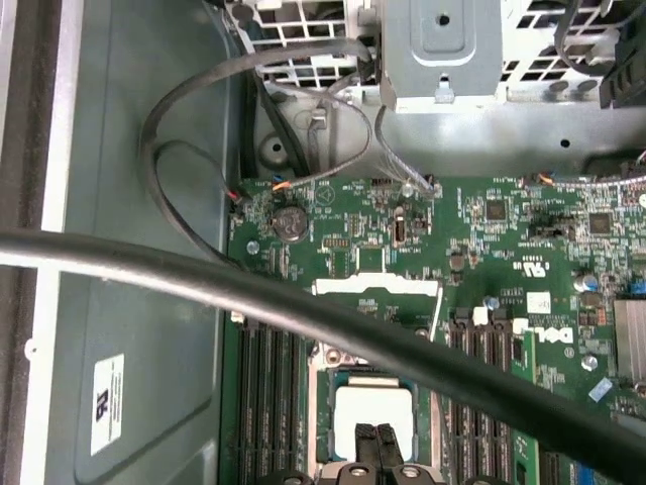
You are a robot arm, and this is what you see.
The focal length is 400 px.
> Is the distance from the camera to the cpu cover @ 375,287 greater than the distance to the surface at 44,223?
yes
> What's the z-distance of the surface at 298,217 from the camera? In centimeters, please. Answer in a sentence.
From the viewpoint of this photo, the surface at 298,217 is 24.3 cm away.
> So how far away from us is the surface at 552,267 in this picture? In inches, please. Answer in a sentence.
Measured from the camera, the surface at 552,267 is 9.1 in away.
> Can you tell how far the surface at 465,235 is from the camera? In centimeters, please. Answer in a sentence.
The surface at 465,235 sits 23.7 cm from the camera.
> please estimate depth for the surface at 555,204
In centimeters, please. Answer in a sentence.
The z-distance from the camera to the surface at 555,204 is 23.4 cm.
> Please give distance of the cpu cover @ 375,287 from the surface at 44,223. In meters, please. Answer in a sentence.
From the cpu cover @ 375,287 to the surface at 44,223 it is 0.170 m.
